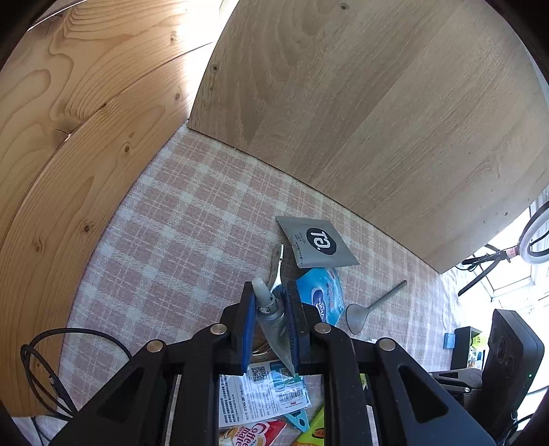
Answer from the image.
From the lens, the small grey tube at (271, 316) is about 112 millimetres away.
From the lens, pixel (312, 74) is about 164 millimetres away.
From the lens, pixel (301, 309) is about 91 millimetres away.
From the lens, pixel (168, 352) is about 65 millimetres away.
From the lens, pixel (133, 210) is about 169 millimetres away.
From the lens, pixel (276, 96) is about 189 millimetres away.
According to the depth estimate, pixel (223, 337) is 71 millimetres from the camera.
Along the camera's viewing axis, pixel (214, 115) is 212 millimetres out.
